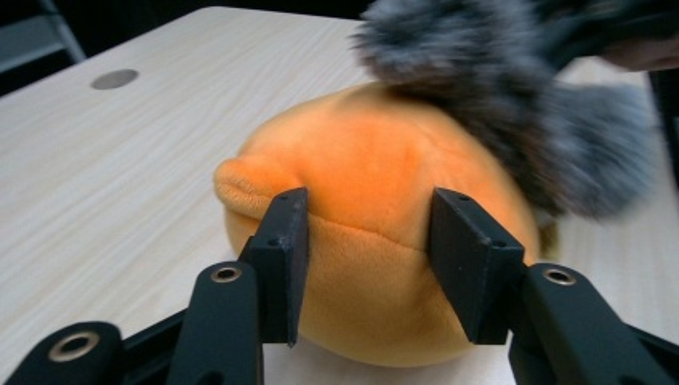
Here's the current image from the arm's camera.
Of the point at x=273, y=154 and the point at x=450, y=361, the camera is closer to the point at x=273, y=154.
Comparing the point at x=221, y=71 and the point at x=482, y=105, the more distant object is the point at x=221, y=71.
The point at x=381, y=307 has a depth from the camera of 9.4 centimetres.
